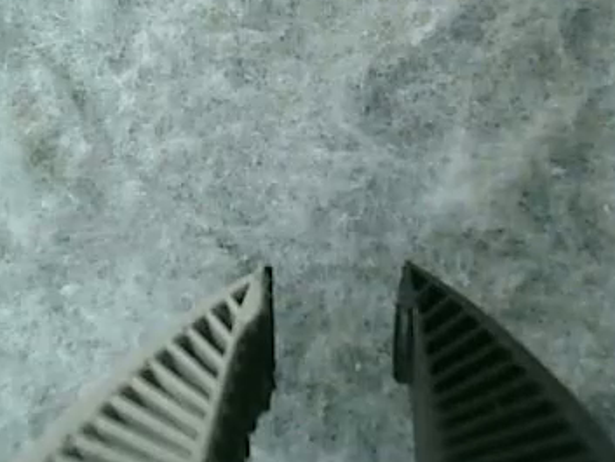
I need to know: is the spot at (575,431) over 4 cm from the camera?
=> yes
